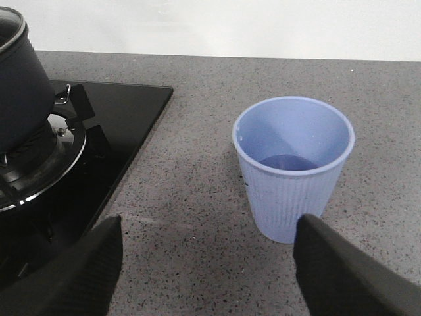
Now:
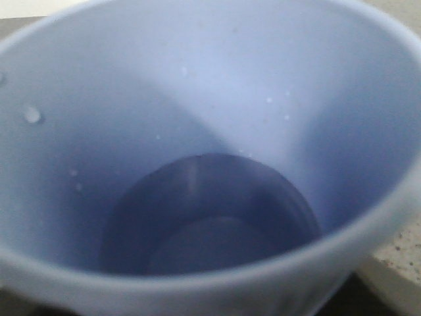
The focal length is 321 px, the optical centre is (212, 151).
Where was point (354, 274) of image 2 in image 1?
on the gripper
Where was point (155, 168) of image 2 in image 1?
[272, 158]
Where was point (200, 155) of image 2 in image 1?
[290, 155]
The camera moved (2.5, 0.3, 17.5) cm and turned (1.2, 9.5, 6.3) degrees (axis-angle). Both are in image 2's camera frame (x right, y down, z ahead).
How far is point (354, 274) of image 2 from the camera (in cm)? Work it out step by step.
Match in image 1: it moves with the camera, so can't triangulate
Estimated depth ≈ 7.7 cm
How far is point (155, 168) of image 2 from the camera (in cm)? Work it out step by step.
Match in image 1: (272, 158)
Lens distortion: small
Corrected for the turn = (272, 158) rotated by (-1.2, -9.5, -6.3) degrees = (219, 161)
Shift in x = 219 - 155 = 64 px
Pixels from centre = 219 - 212 = 7 px
Depth = (focal length * move right - pixels from centre * move ahead) / shift = (321 * 2.5 - 7 * 17.5) / 64 = (802.5 - 122.5) / 64 = 680 / 64 = 10.6 cm
